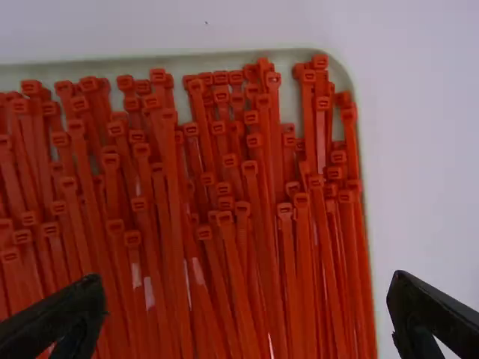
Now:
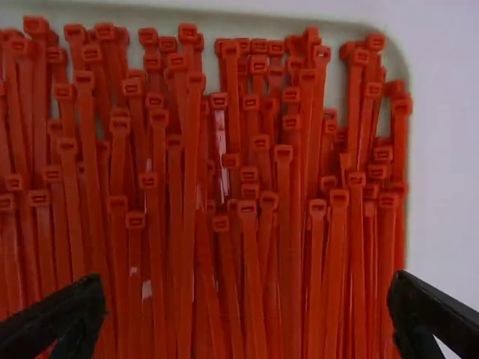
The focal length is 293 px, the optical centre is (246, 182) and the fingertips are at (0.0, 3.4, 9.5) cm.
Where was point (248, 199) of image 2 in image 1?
[225, 210]
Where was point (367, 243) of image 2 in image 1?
[333, 236]
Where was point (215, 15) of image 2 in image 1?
[178, 57]
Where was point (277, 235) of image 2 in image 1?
[253, 238]
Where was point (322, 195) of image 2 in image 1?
[288, 199]
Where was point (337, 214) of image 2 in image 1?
[302, 214]
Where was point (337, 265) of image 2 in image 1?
[308, 257]
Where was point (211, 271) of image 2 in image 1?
[201, 275]
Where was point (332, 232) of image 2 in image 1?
[300, 229]
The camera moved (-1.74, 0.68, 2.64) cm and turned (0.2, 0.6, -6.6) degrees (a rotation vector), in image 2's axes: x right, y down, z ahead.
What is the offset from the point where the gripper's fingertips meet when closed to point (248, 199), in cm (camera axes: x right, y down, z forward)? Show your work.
Match in image 1: (225, 210)
Lens distortion: small
Corrected for the turn = (225, 210) rotated by (-0.2, -0.6, 6.6) degrees = (219, 208)
Shift in x = 219 - 248 = -29 px
Pixels from centre = 219 - 246 = -27 px
Depth = (focal length * move right - pixels from centre * move ahead) / shift = (293 * (-1.74) - (-27) * 2.64) / (-29) = (-509.82 - (-71.28)) / (-29) = -438.54 / (-29) = 15.1 cm
Right of the camera = (x - centre x) * depth / focal length = (248 - 246) * 15.1 / 293 = 0.1 cm
Down from the camera = (y - centre y) * depth / focal length = (199 - 182) * 15.1 / 293 = 0.9 cm
Offset = (right, down, depth) - fingertips = (0.1, 0.9, 15.1) - (0.0, 3.4, 9.5) = (0.1, -2.5, 5.6) cm
Between the fingers? no
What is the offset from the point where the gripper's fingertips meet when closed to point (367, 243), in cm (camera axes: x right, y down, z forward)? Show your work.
Match in image 1: (333, 236)
Lens distortion: small
Corrected for the turn = (333, 236) rotated by (-0.2, -0.6, 6.6) degrees = (323, 246)
Shift in x = 323 - 367 = -44 px
Pixels from centre = 323 - 246 = 77 px
Depth = (focal length * move right - pixels from centre * move ahead) / shift = (293 * (-1.74) - 77 * 2.64) / (-44) = (-509.82 - 203.28) / (-44) = -713.1 / (-44) = 16.2 cm
Right of the camera = (x - centre x) * depth / focal length = (367 - 246) * 16.2 / 293 = 6.7 cm
Down from the camera = (y - centre y) * depth / focal length = (243 - 182) * 16.2 / 293 = 3.4 cm
Offset = (right, down, depth) - fingertips = (6.7, 3.4, 16.2) - (0.0, 3.4, 9.5) = (6.7, 0.0, 6.7) cm
Between the fingers? no
